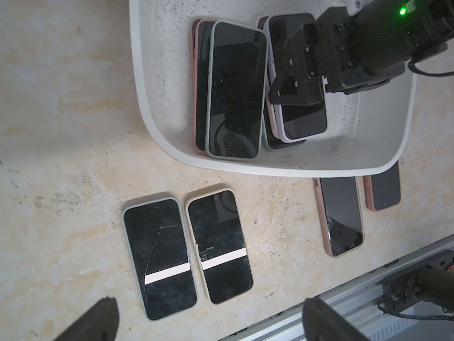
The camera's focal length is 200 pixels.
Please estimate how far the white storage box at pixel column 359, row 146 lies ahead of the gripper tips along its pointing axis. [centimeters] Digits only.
24.3

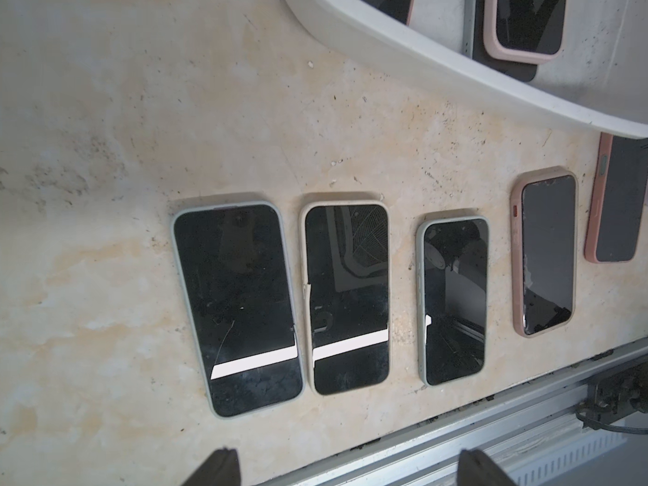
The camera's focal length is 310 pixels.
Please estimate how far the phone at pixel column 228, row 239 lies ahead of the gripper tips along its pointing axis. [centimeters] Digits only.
14.0

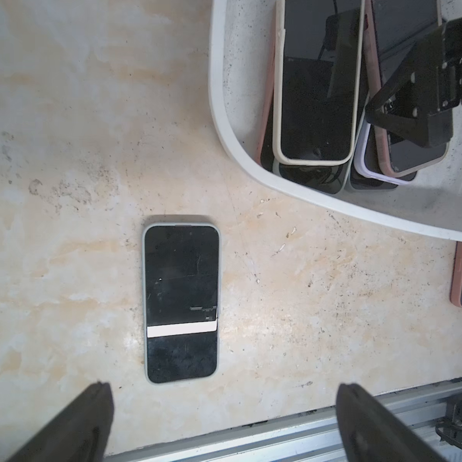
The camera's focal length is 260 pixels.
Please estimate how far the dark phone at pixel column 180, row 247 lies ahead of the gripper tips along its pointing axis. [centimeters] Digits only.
15.0

